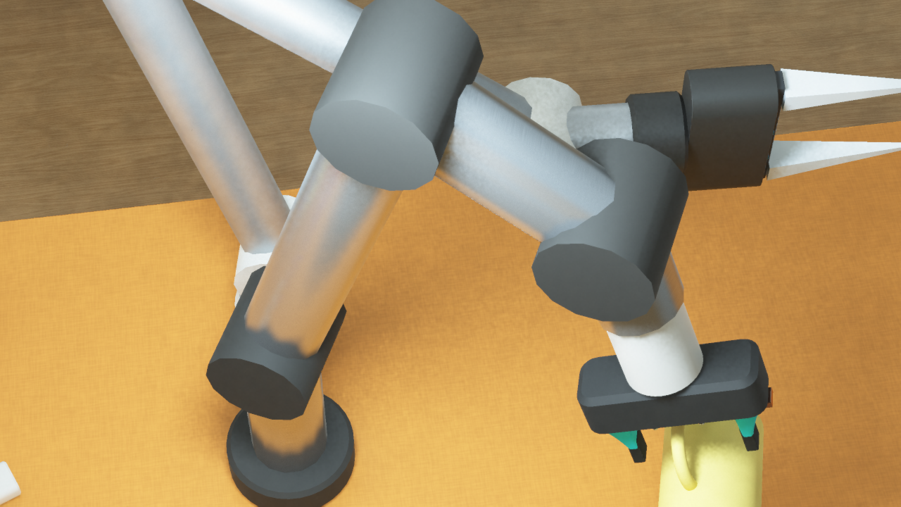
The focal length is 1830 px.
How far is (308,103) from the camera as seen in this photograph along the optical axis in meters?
2.606

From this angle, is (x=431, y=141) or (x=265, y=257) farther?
(x=265, y=257)

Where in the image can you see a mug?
[710, 467]

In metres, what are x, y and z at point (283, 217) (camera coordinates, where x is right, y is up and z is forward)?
(-0.140, 0.030, 1.529)

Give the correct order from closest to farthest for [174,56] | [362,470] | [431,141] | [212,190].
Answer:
[431,141] → [174,56] → [212,190] → [362,470]

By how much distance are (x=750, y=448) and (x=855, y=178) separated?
0.514 m

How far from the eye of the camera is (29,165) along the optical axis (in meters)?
2.539

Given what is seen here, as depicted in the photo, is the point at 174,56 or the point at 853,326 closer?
the point at 174,56

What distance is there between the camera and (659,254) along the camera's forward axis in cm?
117.8

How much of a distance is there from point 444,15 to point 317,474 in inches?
21.49

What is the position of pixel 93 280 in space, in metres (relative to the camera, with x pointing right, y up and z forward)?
(-0.330, -0.025, 1.696)

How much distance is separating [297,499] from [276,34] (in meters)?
0.434

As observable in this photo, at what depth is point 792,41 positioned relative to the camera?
105.50 inches

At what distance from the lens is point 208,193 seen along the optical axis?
251.2 centimetres

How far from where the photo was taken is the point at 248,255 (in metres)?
1.549

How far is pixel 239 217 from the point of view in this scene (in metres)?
1.504

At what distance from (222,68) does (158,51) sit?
1312mm

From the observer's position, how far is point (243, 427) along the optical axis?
156.8 centimetres
